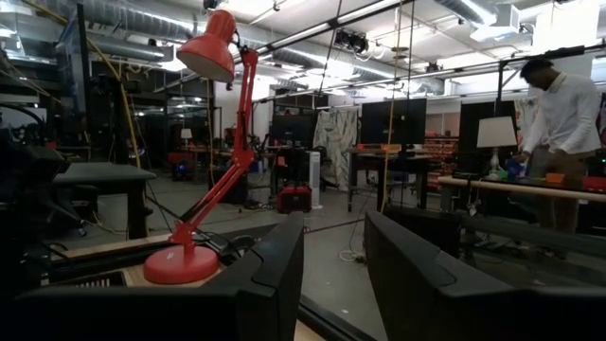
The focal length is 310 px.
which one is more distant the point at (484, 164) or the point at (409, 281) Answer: The point at (484, 164)
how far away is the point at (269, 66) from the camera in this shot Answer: Approximately 5.46 m
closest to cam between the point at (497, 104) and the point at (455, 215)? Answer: The point at (455, 215)
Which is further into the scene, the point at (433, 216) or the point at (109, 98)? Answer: The point at (433, 216)
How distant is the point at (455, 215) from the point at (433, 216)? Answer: Approximately 0.19 m
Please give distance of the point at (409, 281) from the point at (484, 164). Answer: Approximately 2.67 m
